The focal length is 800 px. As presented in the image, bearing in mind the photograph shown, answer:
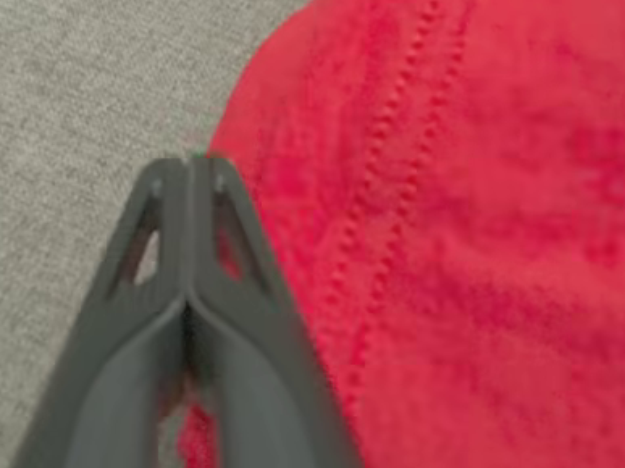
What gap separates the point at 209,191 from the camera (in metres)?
0.092

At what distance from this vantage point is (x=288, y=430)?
6.9 centimetres

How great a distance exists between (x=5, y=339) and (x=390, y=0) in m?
0.076

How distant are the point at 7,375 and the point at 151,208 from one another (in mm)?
45

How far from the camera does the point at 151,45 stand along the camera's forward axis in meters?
0.153

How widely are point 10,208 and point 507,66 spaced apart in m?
0.082

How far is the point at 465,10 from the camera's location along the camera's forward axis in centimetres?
10.6

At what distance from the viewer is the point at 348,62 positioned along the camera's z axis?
0.105 metres

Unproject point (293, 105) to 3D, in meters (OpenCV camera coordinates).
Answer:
(-0.002, -0.017, 0.106)

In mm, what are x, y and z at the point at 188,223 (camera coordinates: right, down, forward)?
(-13, -1, 87)

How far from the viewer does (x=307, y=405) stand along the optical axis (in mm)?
71

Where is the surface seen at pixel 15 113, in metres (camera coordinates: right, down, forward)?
(-0.055, -0.022, 0.141)

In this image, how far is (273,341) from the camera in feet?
0.247

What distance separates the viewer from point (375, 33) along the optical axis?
10.6cm

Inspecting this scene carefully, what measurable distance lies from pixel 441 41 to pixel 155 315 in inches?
2.08

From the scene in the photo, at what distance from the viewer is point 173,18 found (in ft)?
0.516
